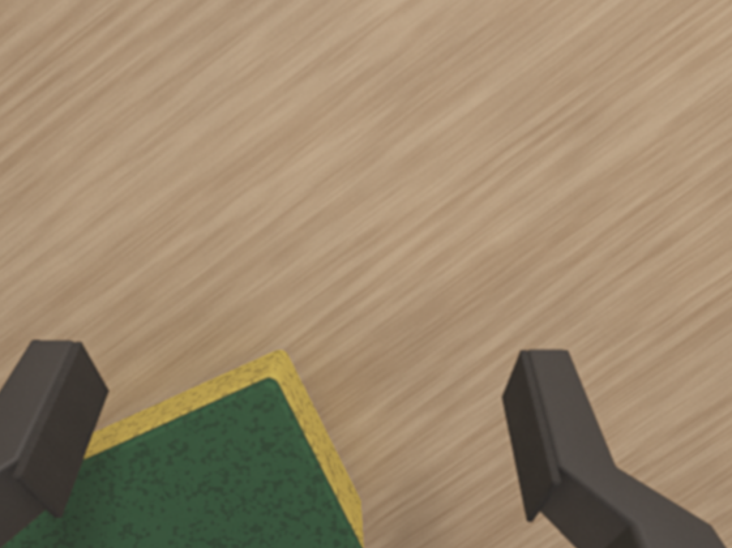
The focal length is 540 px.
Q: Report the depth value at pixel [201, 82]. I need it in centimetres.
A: 16.8
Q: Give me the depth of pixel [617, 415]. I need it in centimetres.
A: 19.1
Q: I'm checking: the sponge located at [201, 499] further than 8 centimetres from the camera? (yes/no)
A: yes
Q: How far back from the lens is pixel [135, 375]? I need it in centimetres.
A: 18.2
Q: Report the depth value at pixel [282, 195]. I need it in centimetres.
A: 17.4
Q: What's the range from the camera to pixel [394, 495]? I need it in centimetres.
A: 19.3
